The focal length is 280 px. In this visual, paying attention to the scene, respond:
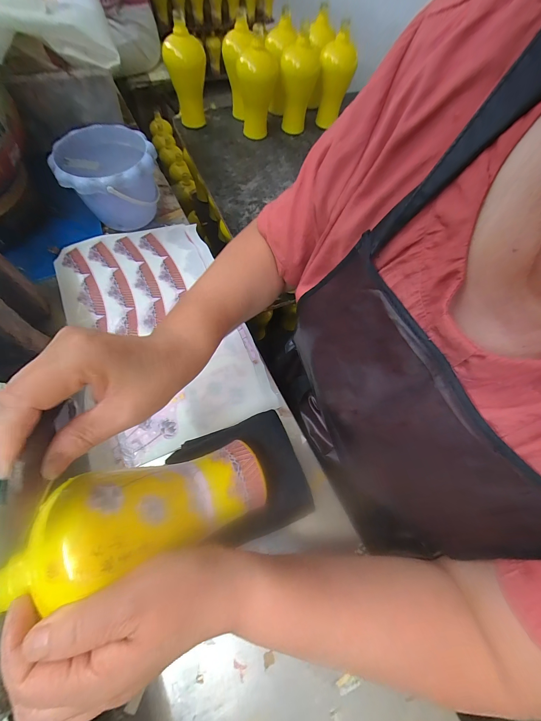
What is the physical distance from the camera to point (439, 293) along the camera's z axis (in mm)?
193

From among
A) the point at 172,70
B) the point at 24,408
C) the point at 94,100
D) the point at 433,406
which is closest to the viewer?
the point at 24,408

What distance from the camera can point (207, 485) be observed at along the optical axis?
235 millimetres

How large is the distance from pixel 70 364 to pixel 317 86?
3.487 feet

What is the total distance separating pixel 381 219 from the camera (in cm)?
21.6

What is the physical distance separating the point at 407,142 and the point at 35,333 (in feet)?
1.524

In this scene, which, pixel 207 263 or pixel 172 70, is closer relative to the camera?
pixel 207 263

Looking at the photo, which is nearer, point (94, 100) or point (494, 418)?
point (494, 418)

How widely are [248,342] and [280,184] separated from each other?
0.546 metres

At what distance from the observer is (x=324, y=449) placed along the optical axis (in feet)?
1.171

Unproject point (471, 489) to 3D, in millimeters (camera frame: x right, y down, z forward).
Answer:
(142, 91, 195)

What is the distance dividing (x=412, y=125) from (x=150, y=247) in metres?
0.459

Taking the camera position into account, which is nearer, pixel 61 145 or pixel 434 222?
pixel 434 222

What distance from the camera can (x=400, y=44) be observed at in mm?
177

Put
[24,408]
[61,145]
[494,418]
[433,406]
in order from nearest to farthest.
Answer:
[24,408]
[494,418]
[433,406]
[61,145]

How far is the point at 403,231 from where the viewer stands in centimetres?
19.9

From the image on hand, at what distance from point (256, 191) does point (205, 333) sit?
63.3cm

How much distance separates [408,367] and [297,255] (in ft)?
0.543

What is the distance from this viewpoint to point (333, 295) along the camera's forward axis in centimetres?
25.3

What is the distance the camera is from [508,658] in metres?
0.186

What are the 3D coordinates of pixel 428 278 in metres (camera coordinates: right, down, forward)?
(0.111, -0.058, 0.195)

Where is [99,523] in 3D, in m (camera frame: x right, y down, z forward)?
(-0.112, 0.107, 0.182)

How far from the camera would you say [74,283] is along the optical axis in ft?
1.499
